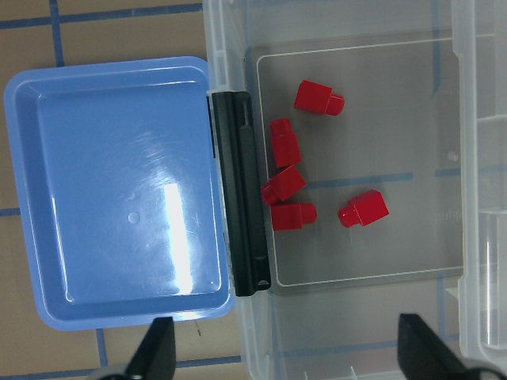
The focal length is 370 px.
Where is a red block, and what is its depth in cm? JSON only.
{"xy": [365, 209], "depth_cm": 46.0}
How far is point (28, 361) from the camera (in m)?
0.516
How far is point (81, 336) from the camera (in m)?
0.512
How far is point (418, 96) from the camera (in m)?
0.479
